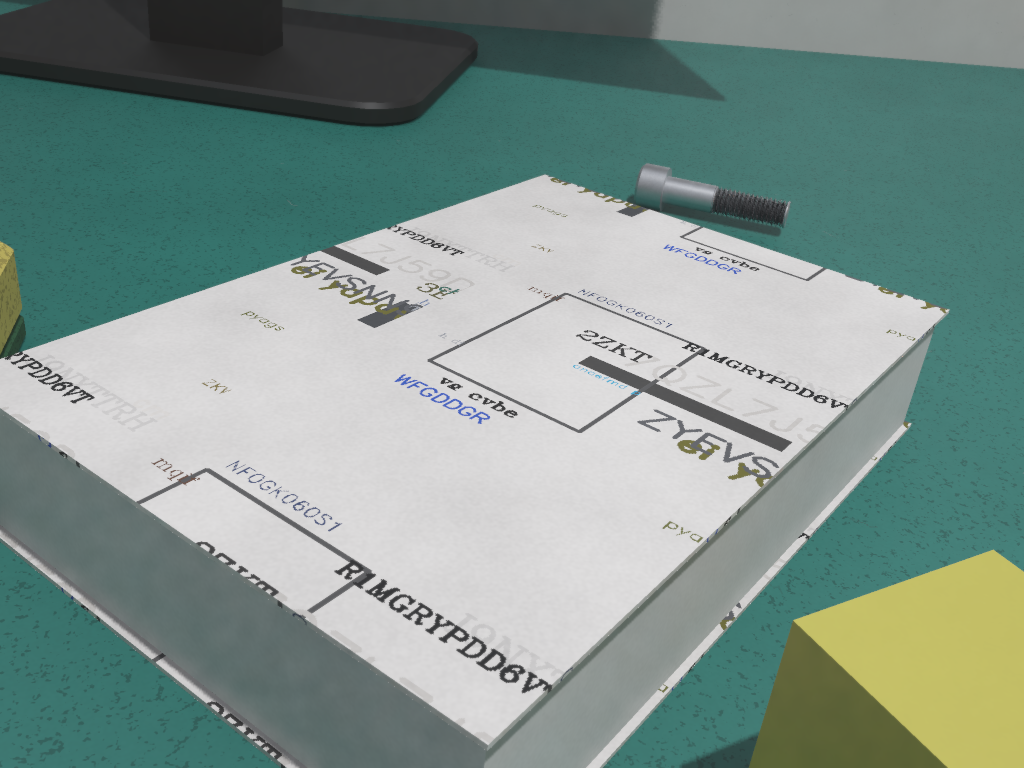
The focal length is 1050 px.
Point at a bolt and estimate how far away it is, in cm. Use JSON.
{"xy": [704, 197], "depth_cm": 36.9}
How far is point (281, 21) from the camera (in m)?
0.496
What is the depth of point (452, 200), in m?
0.369
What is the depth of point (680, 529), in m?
0.160
